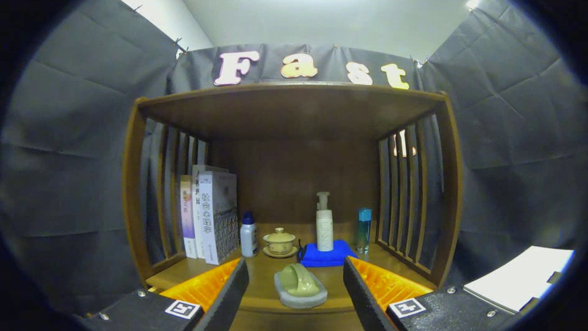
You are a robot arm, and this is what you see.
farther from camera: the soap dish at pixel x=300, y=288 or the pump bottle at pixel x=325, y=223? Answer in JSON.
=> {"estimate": "pump bottle"}
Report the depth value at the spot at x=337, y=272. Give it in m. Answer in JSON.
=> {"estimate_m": 0.376}
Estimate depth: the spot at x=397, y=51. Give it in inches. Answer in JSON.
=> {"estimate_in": 69.2}
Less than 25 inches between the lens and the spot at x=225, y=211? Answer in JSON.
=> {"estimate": true}
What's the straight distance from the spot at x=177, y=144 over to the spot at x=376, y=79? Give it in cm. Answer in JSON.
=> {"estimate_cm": 128.8}
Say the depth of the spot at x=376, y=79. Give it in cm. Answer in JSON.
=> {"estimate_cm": 119.0}
